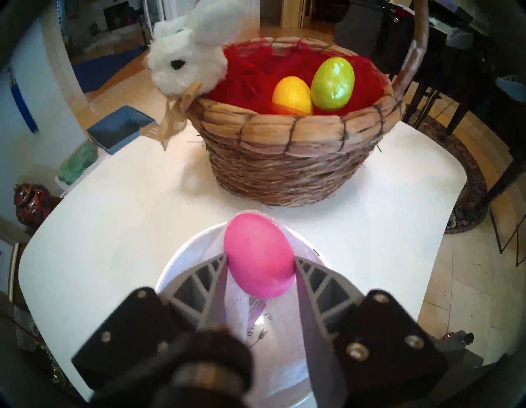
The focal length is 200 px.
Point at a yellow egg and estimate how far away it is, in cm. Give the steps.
Location: (291, 95)
Opposite edges: (272, 96), (310, 96)
Size in the image = 310 − 272 = 38 px
Actual size ≈ 3.3 cm
Depth = focal length × actual size / size in the image = 200 × 3.3 / 38 = 17.4 cm
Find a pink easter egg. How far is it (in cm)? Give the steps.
Location: (259, 259)
Opposite edges: (249, 213), (271, 298)
Size in the image = √((271 − 249)² + (298 − 213)²) = 88 px
Actual size ≈ 5.4 cm
Depth = focal length × actual size / size in the image = 200 × 5.4 / 88 = 12.3 cm
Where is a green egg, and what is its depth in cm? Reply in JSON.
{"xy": [333, 84], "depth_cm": 14.7}
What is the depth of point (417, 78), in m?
0.803
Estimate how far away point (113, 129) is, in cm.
119.7
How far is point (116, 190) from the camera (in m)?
0.249
